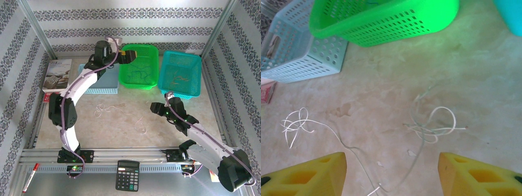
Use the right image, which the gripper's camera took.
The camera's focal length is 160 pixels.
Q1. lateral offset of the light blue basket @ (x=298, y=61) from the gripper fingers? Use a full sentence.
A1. The lateral shift required before the jaws line up with the light blue basket @ (x=298, y=61) is 17.8 centimetres left.

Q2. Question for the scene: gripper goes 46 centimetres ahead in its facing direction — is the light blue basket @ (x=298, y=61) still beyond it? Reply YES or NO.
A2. NO

